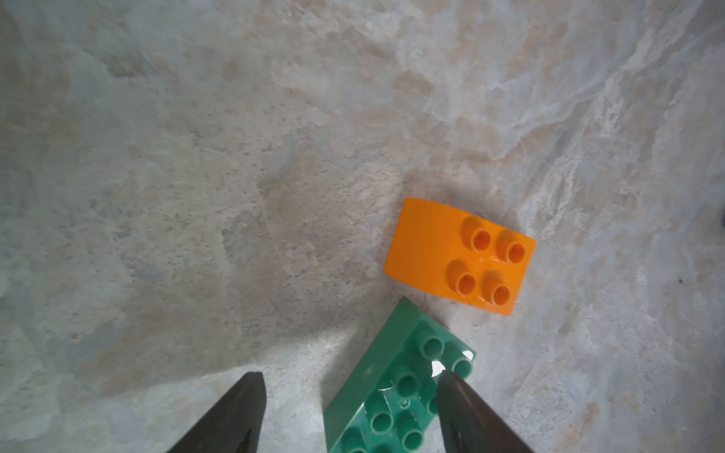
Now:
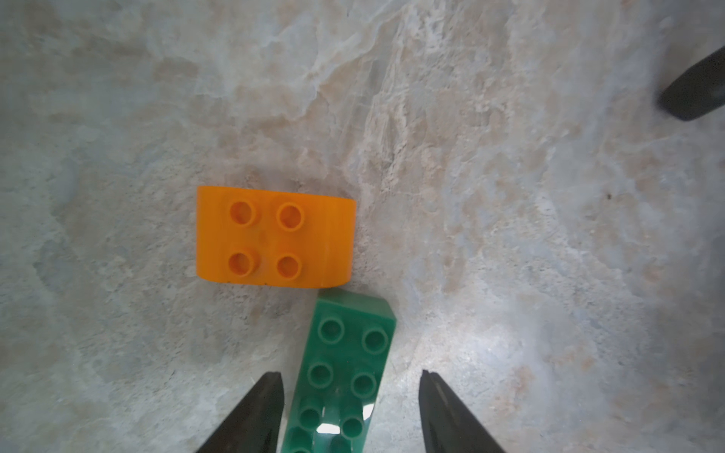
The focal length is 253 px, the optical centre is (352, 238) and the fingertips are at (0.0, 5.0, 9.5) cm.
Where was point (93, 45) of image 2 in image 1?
[349, 35]
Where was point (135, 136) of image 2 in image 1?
[360, 132]
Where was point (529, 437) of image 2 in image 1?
out of view
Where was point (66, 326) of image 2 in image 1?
[235, 302]
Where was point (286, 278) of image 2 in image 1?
[496, 304]
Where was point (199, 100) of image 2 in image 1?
[424, 118]
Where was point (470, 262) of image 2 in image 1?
[583, 311]
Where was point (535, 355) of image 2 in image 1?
[604, 394]
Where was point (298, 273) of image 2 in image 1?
[507, 303]
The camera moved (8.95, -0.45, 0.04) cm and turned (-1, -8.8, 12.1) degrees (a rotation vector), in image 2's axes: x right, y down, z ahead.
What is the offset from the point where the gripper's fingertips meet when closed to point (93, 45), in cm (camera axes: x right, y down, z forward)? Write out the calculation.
Match in image 1: (349, 35)
Lens distortion: small
Without the rotation = (349, 35) rotated by (1, 8.8, -12.1) degrees = (344, 29)
Shift in x = 344 − 93 = 251 px
Pixels from centre = 344 − 352 = -8 px
Depth = (focal length × move right − pixels from centre × move ahead) / shift = (253 × 8.95 − (-8) × 0.04) / 251 = (2264.35 − (-0.32)) / 251 = 2264.67 / 251 = 9.0 cm
Right of the camera ≈ -9.2 cm
Down from the camera ≈ -6.5 cm
Offset = (right, down, depth) − fingertips = (-9.2, -6.5, 9.0) − (0.0, 5.0, 9.5) = (-9.2, -11.5, -0.5) cm
Between the fingers? no
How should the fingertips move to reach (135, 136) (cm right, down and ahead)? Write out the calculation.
Match in image 1: (360, 132)
Lens distortion: small
Without the rotation = (360, 132) rotated by (1, 8.8, -12.1) degrees = (376, 122)
Shift in x = 376 − 135 = 241 px
Pixels from centre = 376 − 352 = 24 px
Depth = (focal length × move right − pixels from centre × move ahead) / shift = (253 × 8.95 − 24 × 0.04) / 241 = (2264.35 − 0.96) / 241 = 2263.39 / 241 = 9.4 cm
Right of the camera ≈ -8.0 cm
Down from the camera ≈ -3.6 cm
Offset = (right, down, depth) − fingertips = (-8.0, -3.6, 9.4) − (0.0, 5.0, 9.5) = (-8.0, -8.6, -0.1) cm
Between the fingers? no
